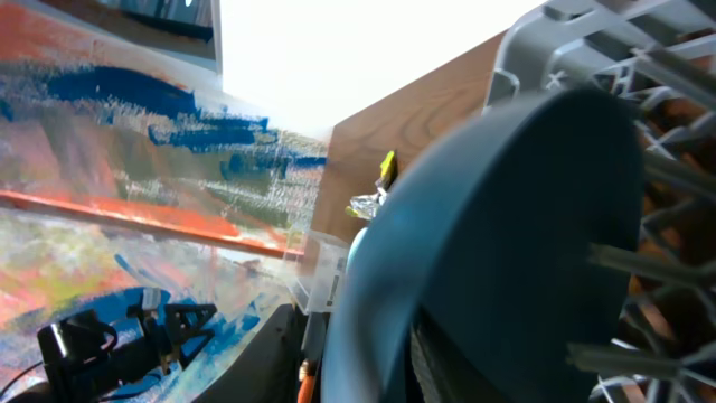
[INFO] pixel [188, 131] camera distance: 1.06 meters
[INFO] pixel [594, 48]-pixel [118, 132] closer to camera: pixel [594, 48]
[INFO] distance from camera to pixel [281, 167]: 1.15 meters
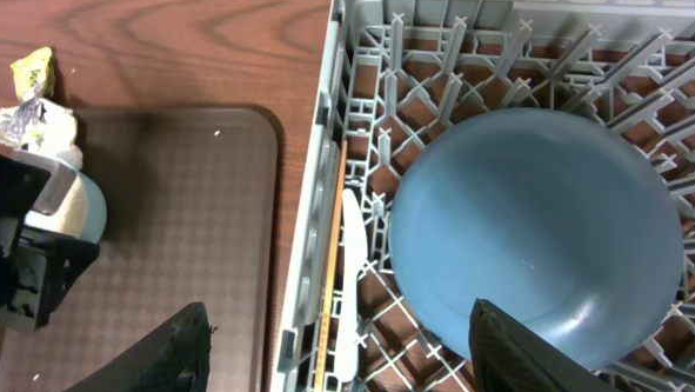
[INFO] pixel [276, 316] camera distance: 0.37 meters
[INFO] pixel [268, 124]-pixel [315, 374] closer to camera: pixel [315, 374]
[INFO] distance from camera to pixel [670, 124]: 0.37 meters
